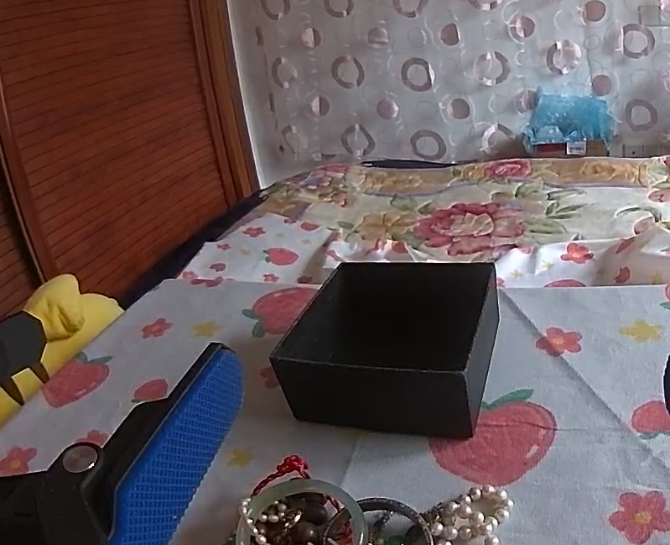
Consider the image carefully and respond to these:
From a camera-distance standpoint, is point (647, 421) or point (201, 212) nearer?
point (647, 421)

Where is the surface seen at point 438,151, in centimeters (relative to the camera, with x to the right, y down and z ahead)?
(44.8, -52.6, 218.1)

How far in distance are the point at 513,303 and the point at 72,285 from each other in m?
0.647

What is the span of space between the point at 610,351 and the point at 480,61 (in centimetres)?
188.6

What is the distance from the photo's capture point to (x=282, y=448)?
33.3 centimetres

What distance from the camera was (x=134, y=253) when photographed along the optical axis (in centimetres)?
117.4

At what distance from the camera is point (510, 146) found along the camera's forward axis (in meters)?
2.054

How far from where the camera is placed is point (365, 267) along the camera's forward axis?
1.350ft

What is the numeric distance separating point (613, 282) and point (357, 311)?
1.981 feet

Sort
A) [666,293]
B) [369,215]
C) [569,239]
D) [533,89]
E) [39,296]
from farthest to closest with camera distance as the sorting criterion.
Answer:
1. [533,89]
2. [369,215]
3. [569,239]
4. [39,296]
5. [666,293]

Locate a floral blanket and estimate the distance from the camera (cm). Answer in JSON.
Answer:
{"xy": [525, 211], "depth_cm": 119.8}

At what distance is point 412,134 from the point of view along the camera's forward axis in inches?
86.29

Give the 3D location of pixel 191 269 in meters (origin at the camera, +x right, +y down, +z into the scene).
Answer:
(-0.302, 0.001, 1.058)

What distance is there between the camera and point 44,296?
2.250 feet

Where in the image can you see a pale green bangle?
(257, 542)

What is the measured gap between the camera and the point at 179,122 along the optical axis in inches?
51.16

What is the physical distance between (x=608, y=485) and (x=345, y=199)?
49.14 inches

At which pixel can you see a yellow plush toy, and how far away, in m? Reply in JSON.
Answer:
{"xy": [55, 341], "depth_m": 0.688}

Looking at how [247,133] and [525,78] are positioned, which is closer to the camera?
[525,78]

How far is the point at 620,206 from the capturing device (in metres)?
1.091
